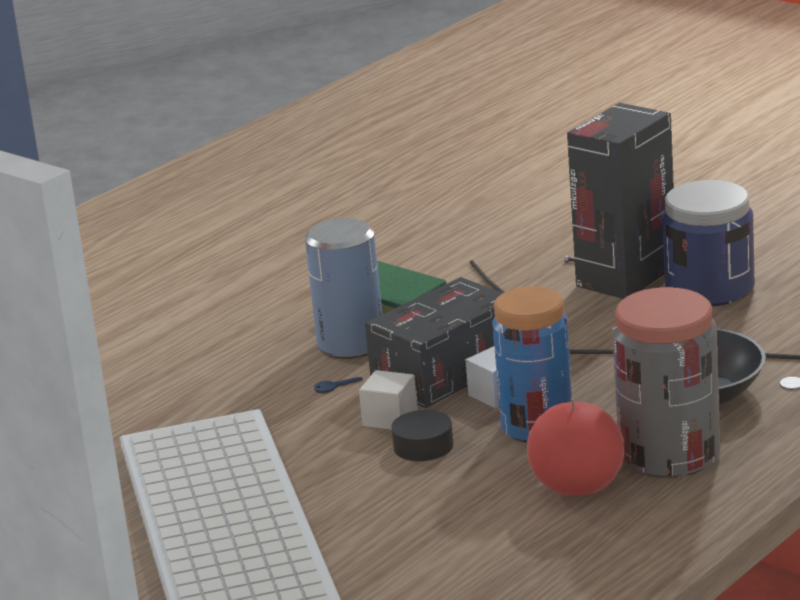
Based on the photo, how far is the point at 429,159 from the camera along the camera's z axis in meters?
2.663

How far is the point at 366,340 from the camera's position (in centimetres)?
222.4

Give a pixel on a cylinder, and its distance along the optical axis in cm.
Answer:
(422, 435), 204.0 cm

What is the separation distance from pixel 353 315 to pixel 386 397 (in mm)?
147

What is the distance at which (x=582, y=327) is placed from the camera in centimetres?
224.9

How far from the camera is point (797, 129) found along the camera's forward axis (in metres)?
2.649

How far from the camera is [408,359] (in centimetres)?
212.2

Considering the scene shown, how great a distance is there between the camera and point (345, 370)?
2211 millimetres

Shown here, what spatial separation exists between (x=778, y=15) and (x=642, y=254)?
80.8 cm

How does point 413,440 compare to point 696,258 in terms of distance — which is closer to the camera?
point 413,440

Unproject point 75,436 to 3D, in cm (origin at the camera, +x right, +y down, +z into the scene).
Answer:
(-17.6, 7.4, 126.6)

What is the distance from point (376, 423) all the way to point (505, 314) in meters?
0.177

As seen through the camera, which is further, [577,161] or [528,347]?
[577,161]

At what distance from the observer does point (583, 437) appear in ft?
6.321

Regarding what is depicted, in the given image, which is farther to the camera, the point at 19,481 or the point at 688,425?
the point at 688,425

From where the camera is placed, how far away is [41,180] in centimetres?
120.1

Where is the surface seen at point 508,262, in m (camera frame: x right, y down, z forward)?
(0.112, -0.039, 2.396)

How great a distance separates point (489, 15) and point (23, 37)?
263.5 cm

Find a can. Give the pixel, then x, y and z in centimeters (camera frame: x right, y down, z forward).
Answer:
(343, 285), at (-5.3, -1.4, 219.4)
